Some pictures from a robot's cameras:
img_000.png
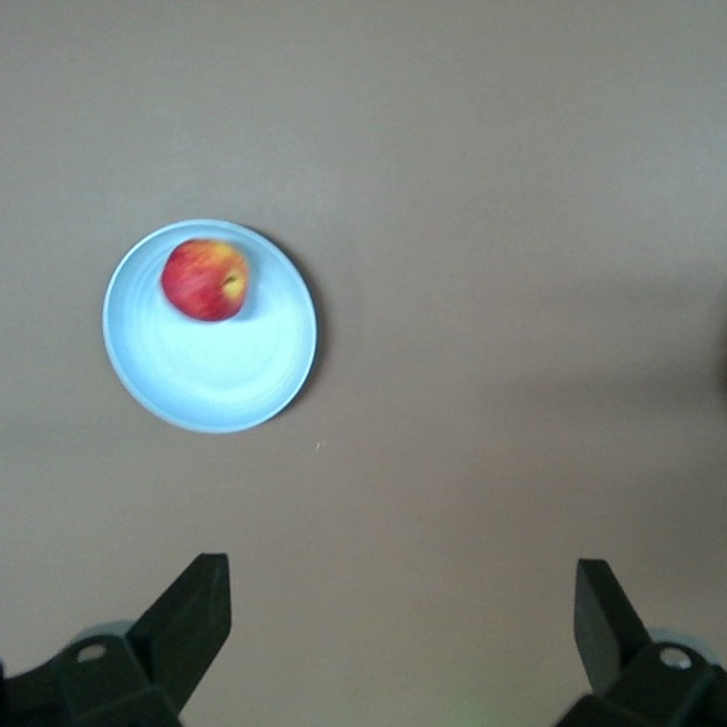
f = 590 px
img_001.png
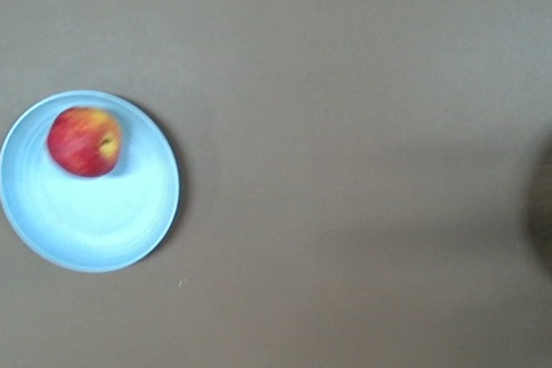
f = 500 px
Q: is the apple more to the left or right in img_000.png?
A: Left
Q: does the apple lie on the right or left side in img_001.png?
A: Left
